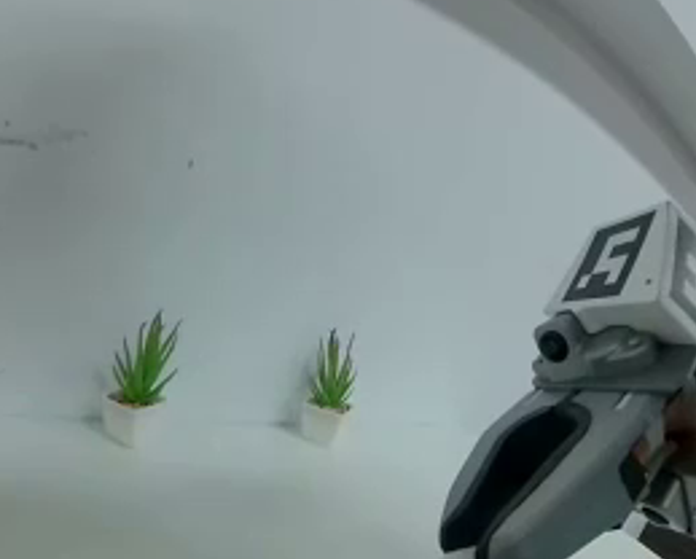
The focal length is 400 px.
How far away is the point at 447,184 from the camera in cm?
56.1

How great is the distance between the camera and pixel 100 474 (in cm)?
27.6

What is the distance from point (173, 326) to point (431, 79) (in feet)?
1.468

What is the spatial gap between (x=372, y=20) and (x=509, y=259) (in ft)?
1.260

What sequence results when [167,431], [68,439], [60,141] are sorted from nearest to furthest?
[68,439]
[60,141]
[167,431]

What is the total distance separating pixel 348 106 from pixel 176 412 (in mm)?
405

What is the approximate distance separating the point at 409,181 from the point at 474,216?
0.121 meters

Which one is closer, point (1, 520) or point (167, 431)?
point (1, 520)

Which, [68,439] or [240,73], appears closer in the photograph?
[68,439]

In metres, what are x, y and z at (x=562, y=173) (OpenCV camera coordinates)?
(0.364, -0.190, 0.686)

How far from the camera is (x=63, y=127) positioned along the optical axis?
336 mm

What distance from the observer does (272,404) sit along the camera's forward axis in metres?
0.464

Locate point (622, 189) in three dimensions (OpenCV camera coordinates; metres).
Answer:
(0.556, -0.202, 0.793)

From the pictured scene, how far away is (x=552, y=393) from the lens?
0.211 m

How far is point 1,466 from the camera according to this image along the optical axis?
0.238m

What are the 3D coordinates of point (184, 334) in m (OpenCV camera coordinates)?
(-0.174, 0.055, 0.407)

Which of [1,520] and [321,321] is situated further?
[321,321]

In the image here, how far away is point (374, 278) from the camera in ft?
1.701

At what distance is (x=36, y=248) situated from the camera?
1.081 feet

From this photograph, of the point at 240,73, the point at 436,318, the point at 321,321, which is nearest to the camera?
the point at 240,73

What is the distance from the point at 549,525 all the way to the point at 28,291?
0.445 metres

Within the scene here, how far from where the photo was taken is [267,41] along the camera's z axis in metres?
0.429

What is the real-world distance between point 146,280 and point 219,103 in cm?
19.9
